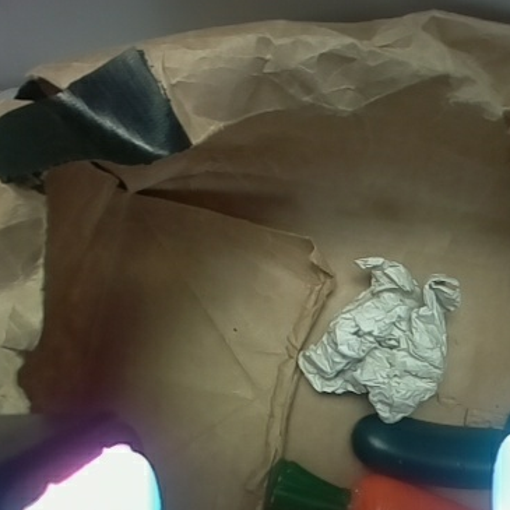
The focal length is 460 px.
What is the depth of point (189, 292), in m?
0.193
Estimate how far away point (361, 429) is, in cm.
17.6
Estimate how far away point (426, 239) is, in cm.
19.7
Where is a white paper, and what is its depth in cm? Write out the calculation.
Position in the image: (383, 347)
Edge pixels: (340, 313), (445, 362)
Apparent size = √((445 − 340)² + (362 − 313)²) = 116 px
Real size ≈ 4.1 cm
Depth = focal length × real size ÷ apparent size = 460 × 4.1 ÷ 116 = 16.3 cm
